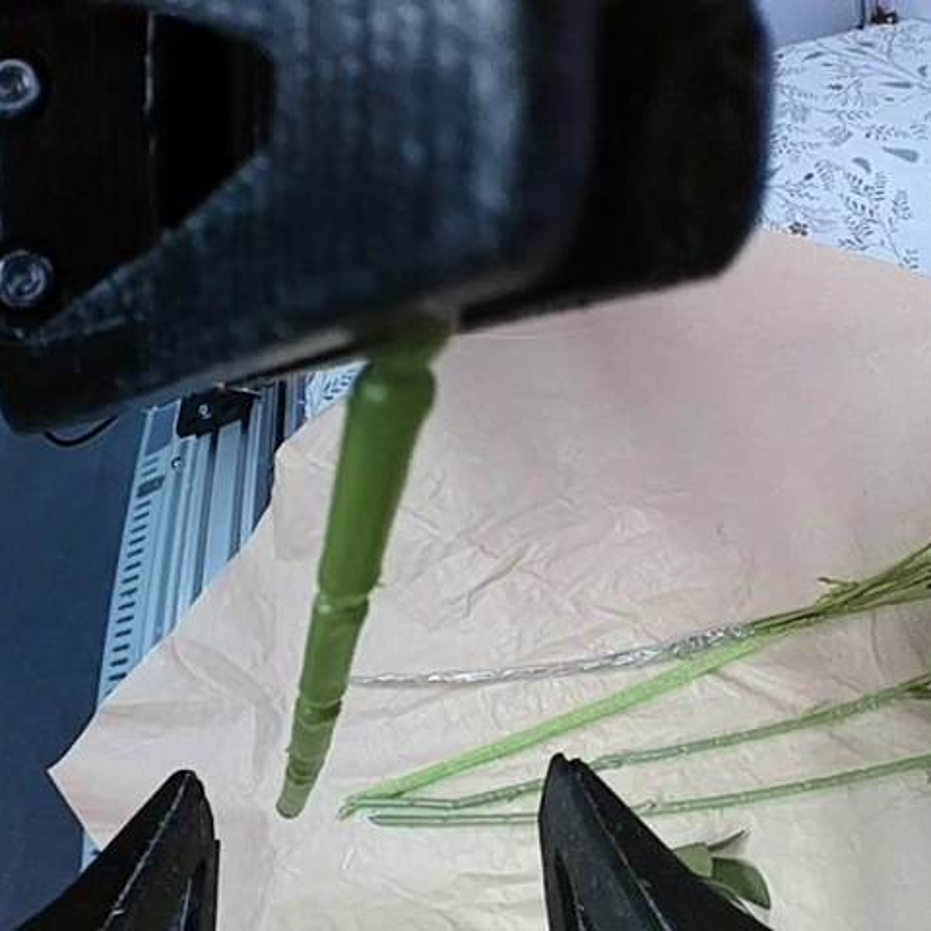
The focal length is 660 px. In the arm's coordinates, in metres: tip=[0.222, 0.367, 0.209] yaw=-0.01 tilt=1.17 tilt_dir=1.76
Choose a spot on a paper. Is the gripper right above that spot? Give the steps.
Paper: pixel (644, 470)
Going straight down, the gripper lands at: (584, 855)
Gap right in the picture ≈ 0.062 m
Gap up in the picture ≈ 0.172 m
Picture right, in the arm's axes = (cos(yaw), sin(yaw)) = (cos(-0.01), sin(-0.01)) = (1.000, -0.010)
Picture up, in the arm's axes = (-sin(yaw), cos(yaw)) = (0.010, 1.000)
Move = gap right × picture right + gap up × picture up = 0.062 × (1.000, -0.010) + 0.172 × (0.010, 1.000) = (0.064, 0.171) m
Target = tip + move = (0.222, 0.367) + (0.064, 0.171) = (0.286, 0.538) m
Length of the move = √(0.064² + 0.171²) = 0.183 m
Lined up (within 0.02 m)? 0.183 ≥ 0.02, so no
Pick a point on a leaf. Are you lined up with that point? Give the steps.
Leaf: pixel (747, 883)
Going straight down, the gripper lands at: (584, 855)
Gap right in the picture ≈ 0.064 m
Gap up in the picture ≈ -0.026 m
Picture right, in the arm's axes = (cos(yaw), sin(yaw)) = (cos(-0.01), sin(-0.01)) = (1.000, -0.010)
Picture up, in the arm's axes = (-sin(yaw), cos(yaw)) = (0.010, 1.000)
Move = gap right × picture right + gap up × picture up = 0.064 × (1.000, -0.010) + (-0.026) × (0.010, 1.000) = (0.064, -0.027) m
Target = tip + move = (0.222, 0.367) + (0.064, -0.027) = (0.286, 0.340) m
Length of the move = √(0.064² + (-0.027)²) = 0.069 m
Lined up (within 0.02 m)? 0.069 ≥ 0.02, so no
